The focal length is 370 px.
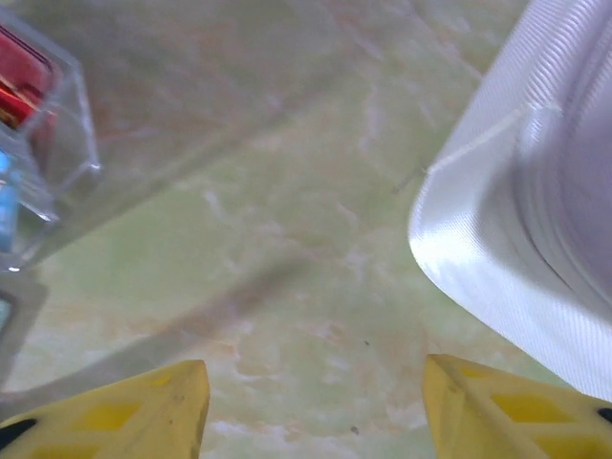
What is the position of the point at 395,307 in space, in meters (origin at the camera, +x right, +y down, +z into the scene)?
(0.046, 0.041, 0.196)

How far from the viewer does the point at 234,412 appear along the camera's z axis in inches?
6.83

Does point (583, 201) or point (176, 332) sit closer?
point (583, 201)

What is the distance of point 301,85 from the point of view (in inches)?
8.18

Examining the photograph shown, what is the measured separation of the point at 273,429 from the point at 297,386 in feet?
0.073

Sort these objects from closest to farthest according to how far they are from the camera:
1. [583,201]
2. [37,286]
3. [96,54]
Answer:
[583,201] → [37,286] → [96,54]

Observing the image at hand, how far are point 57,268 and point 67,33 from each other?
0.120 metres

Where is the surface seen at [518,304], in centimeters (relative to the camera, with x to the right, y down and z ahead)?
(8.4, 3.0, 14.8)

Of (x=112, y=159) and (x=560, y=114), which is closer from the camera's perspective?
(x=560, y=114)

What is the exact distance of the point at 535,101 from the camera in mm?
133

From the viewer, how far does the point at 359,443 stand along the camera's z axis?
0.595 feet

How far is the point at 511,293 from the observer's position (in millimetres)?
146

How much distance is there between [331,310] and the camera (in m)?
0.190

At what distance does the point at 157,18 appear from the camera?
0.199 m

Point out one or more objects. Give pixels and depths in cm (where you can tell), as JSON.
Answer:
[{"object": "clear plastic tray", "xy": [67, 143]}, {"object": "red credit cards", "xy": [21, 81], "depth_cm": 13.1}]

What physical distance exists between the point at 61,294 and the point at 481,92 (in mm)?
242

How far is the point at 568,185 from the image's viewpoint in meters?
0.116

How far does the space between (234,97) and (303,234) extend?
8.3 cm
